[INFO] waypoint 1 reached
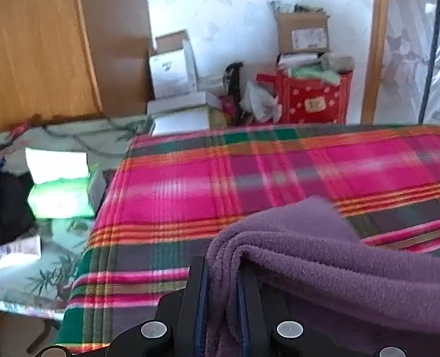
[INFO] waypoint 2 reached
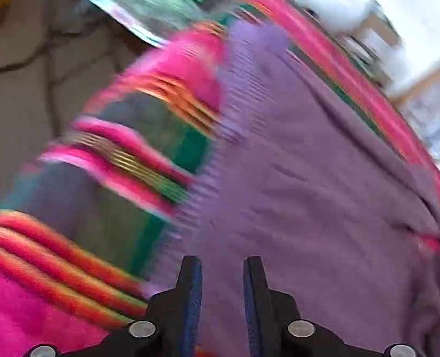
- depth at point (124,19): 45 cm
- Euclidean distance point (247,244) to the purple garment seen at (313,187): 9 cm
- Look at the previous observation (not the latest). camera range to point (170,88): 130 cm
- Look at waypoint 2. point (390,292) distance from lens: 26 cm
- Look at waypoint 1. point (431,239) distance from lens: 31 cm
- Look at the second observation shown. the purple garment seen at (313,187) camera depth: 25 cm
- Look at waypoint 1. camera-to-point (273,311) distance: 8 cm
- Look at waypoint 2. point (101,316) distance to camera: 13 cm
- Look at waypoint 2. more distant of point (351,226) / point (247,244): point (351,226)
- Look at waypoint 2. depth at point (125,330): 8 cm
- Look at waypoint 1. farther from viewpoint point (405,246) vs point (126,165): point (126,165)
